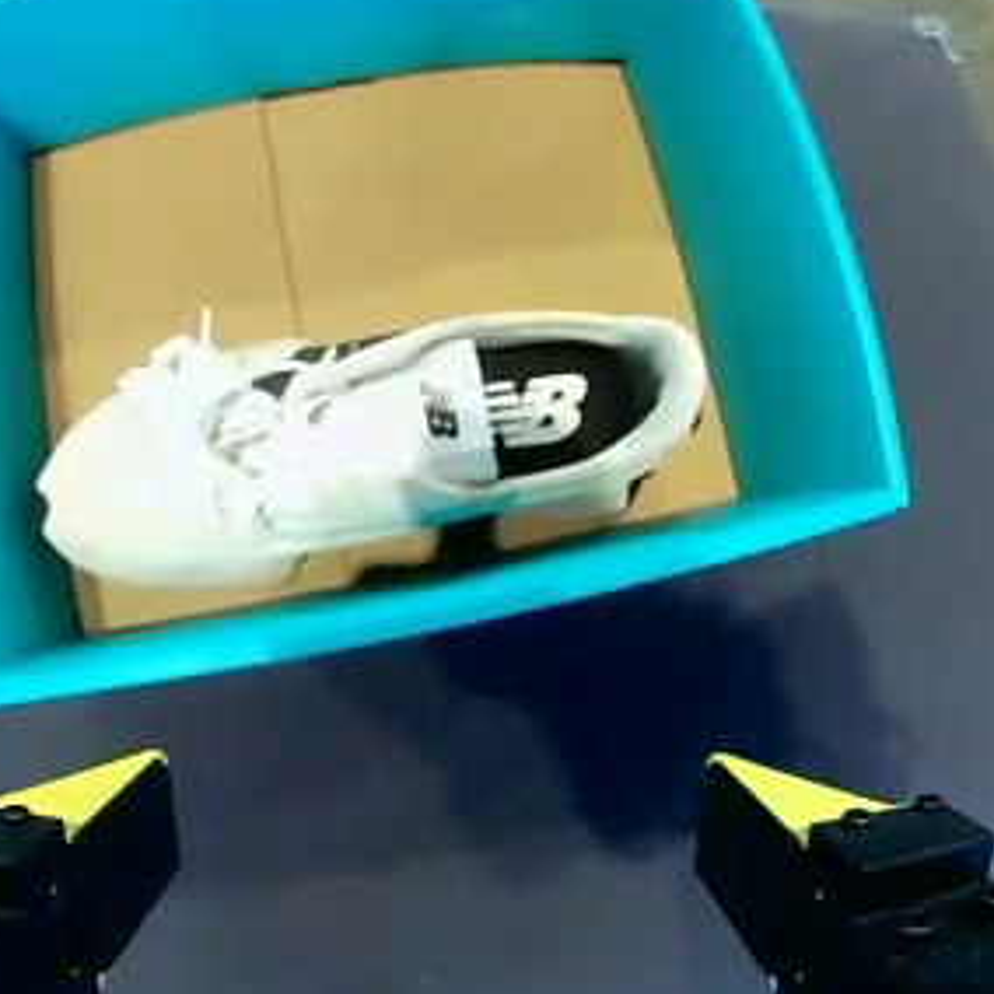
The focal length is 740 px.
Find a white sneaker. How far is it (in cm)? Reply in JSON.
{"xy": [376, 439], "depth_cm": 26.3}
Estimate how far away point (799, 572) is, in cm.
38.0
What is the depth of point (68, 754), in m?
0.35
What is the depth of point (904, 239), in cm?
39.5
